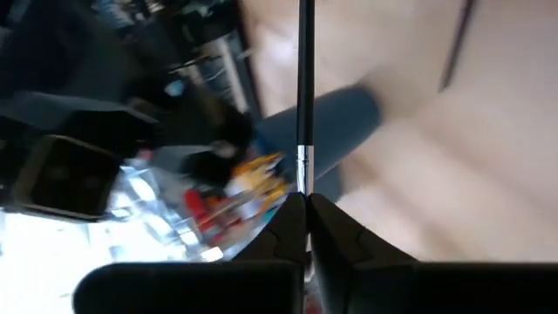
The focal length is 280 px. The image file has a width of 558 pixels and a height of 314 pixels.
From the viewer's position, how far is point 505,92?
0.177 meters

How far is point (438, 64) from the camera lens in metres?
0.208

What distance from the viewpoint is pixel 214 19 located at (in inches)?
19.20

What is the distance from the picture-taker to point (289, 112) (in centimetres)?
27.9

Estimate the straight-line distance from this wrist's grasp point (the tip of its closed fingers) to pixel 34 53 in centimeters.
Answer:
13.0

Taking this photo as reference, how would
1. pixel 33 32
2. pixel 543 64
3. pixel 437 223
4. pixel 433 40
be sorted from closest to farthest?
pixel 33 32 → pixel 543 64 → pixel 433 40 → pixel 437 223

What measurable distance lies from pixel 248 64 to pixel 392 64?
388 millimetres

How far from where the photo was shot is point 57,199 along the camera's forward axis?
158 millimetres

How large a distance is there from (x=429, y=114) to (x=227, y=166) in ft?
0.572

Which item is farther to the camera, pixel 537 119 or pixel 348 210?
pixel 348 210

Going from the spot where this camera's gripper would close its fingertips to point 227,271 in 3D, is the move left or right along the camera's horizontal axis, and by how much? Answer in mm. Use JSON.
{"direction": "left", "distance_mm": 17}

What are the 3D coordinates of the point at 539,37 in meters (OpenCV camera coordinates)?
(0.137, -0.065, 0.149)

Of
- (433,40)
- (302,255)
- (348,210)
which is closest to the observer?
(302,255)

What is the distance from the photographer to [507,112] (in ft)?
0.595

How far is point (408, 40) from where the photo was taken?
0.222m

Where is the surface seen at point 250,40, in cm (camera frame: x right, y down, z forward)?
(-5.6, -21.8, 51.5)

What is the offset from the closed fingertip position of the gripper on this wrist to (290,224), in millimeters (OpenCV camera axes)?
(-8, -1, -32)

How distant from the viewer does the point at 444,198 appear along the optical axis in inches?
10.83

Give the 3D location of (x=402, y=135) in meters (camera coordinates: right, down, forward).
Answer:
(0.123, -0.024, 0.285)

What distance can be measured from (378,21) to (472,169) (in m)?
0.146

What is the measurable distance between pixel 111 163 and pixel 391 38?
0.768 ft

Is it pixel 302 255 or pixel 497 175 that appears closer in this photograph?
pixel 302 255

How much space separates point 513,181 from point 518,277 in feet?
0.716

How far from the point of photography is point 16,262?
211.1 centimetres

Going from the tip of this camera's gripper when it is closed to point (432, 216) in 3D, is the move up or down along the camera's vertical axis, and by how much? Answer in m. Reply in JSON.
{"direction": "down", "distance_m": 0.043}

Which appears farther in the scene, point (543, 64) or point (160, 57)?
point (160, 57)
